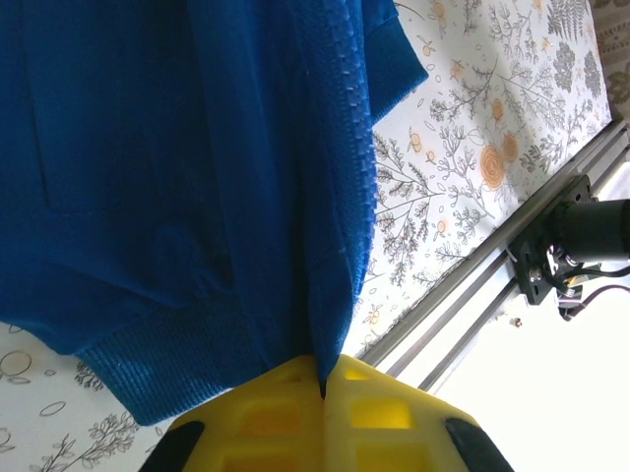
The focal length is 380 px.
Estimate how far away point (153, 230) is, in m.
0.133
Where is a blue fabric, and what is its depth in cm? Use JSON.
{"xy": [187, 162], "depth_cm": 13.1}
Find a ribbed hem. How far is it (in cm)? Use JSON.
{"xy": [395, 69], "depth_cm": 23.7}
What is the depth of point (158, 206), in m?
0.133
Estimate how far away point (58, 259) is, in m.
0.119
